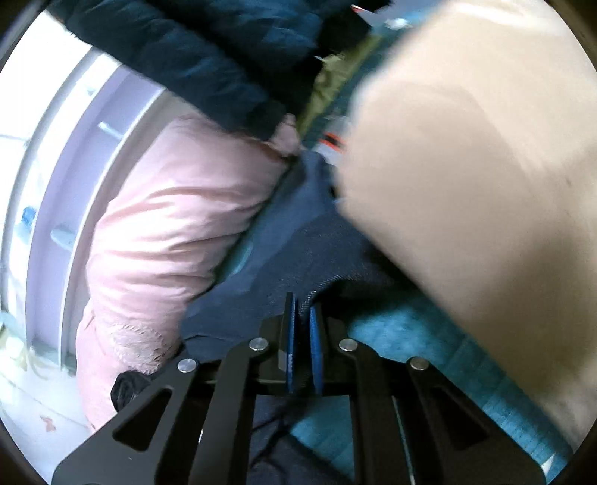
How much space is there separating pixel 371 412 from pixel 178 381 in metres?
0.056

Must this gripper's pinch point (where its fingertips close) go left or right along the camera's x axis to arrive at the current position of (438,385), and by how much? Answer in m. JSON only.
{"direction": "right", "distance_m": 0.041}

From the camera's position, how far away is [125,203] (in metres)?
0.309

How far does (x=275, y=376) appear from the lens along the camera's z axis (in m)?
0.064

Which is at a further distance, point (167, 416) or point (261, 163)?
point (261, 163)

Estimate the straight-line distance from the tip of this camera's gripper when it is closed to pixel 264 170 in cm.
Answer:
28.3

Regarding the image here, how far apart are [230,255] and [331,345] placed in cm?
32.4

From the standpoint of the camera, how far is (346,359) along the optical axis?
0.228 feet

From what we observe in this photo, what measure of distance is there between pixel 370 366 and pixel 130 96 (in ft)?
3.807

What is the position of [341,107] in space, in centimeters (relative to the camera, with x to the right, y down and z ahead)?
(7.2, -22.7, 33.9)

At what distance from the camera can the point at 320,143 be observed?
0.324 m

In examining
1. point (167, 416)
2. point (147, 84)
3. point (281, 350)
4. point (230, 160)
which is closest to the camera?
point (167, 416)

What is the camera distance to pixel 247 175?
349mm

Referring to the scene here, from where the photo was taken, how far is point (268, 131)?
0.890 ft

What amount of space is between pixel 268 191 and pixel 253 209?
0.128 feet

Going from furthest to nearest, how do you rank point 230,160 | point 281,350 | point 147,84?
1. point 147,84
2. point 230,160
3. point 281,350

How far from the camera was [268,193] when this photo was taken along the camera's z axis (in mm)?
377

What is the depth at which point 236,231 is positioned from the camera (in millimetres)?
370

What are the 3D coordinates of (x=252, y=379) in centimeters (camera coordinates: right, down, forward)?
(-1.5, 4.3, 6.2)

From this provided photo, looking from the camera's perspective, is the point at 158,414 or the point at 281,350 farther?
the point at 281,350

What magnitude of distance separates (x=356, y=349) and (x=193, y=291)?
0.341m

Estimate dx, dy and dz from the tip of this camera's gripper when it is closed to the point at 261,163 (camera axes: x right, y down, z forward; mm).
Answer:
(-62, -162, 224)

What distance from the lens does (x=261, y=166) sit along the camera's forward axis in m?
0.355

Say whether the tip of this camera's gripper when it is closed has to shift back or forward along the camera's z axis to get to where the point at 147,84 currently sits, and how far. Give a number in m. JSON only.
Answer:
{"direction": "forward", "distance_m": 0.532}

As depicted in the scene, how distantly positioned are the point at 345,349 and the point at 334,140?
0.293 meters

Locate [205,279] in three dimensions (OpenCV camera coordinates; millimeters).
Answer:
(-159, 66, 365)

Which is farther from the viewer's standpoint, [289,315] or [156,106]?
[156,106]
